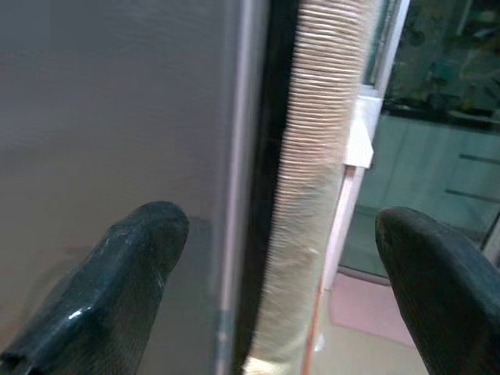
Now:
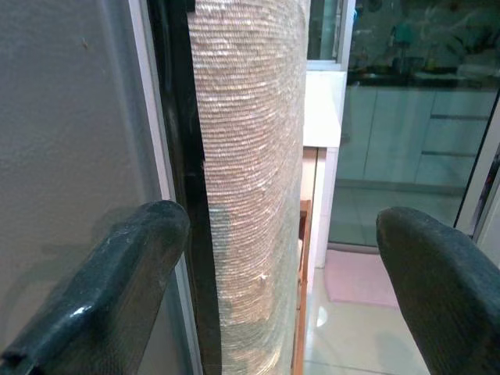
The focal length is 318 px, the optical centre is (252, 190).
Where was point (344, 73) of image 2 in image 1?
[379, 99]
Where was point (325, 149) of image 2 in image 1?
[354, 168]
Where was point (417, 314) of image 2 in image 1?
on the gripper
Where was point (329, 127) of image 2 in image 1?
[359, 148]
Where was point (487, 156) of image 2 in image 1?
out of view
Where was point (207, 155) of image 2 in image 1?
[291, 126]
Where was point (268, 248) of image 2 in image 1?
[319, 224]
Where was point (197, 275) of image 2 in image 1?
[256, 236]
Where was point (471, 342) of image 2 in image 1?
on the gripper
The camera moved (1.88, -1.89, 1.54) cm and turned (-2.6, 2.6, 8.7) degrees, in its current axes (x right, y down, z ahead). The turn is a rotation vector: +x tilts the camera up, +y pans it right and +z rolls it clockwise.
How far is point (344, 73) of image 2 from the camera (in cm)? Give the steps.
Same point in image 1: (379, 99)
Lens distortion: small
Corrected for the turn = (379, 99) rotated by (2.6, -2.6, -8.7) degrees = (348, 68)
Shift in y = 68 - 73 = -5 px, too small to triangulate
Estimated depth ≈ 106.0 cm
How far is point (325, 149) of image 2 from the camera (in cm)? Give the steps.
Same point in image 1: (354, 168)
Lens distortion: small
Corrected for the turn = (354, 168) rotated by (2.6, -2.6, -8.7) degrees = (333, 140)
Shift in y = 140 - 149 = -9 px, too small to triangulate
Estimated depth ≈ 65.6 cm
